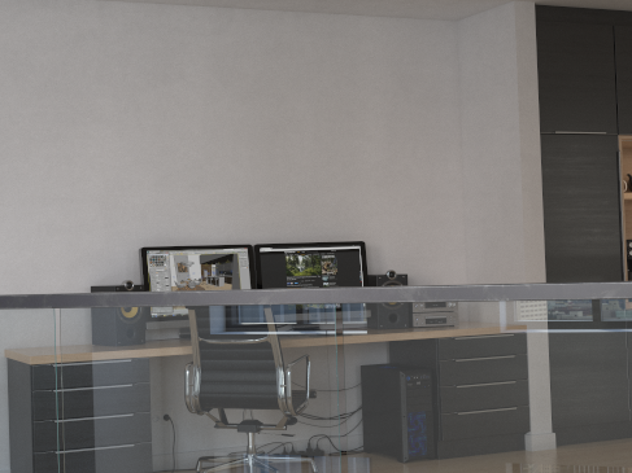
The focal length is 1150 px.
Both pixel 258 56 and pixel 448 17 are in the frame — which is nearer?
pixel 258 56

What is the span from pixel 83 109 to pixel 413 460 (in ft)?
11.6

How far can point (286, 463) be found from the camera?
3.68 meters

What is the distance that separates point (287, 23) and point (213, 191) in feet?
3.75

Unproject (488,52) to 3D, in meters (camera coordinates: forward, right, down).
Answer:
(7.29, 1.07, -1.15)

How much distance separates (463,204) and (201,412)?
13.4 feet

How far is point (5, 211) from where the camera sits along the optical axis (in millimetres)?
6172

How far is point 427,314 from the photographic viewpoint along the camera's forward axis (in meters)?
3.54

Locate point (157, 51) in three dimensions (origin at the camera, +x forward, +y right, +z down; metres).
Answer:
(6.61, -0.92, -1.08)

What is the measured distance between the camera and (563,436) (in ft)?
11.2

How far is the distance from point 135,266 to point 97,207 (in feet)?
1.31

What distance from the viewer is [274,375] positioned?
12.1 feet

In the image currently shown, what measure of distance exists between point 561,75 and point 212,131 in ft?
7.15

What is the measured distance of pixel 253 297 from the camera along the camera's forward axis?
3.69m

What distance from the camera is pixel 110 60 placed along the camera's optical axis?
21.3ft

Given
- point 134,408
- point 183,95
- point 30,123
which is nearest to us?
point 134,408

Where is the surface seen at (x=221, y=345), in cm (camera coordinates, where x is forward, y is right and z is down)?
(374, -31, 36)

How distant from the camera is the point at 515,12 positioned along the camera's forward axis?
278 inches

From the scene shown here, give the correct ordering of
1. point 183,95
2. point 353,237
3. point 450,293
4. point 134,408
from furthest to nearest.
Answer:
point 353,237 > point 183,95 > point 134,408 > point 450,293

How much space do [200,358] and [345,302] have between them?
0.54 metres

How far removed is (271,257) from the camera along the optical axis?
6.79 meters
